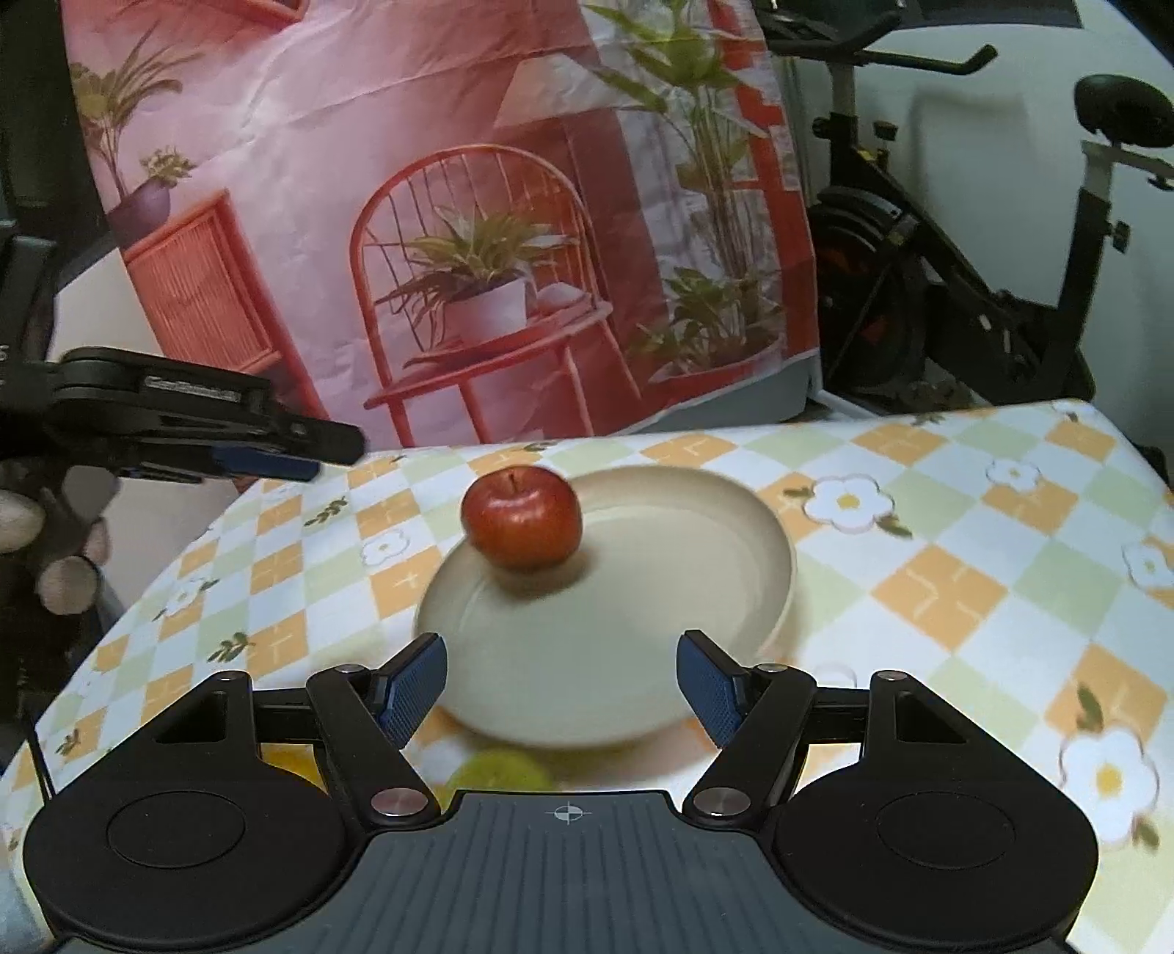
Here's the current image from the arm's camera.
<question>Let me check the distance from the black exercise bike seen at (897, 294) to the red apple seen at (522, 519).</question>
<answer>107.4 centimetres</answer>
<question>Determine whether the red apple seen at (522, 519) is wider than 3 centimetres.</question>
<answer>yes</answer>
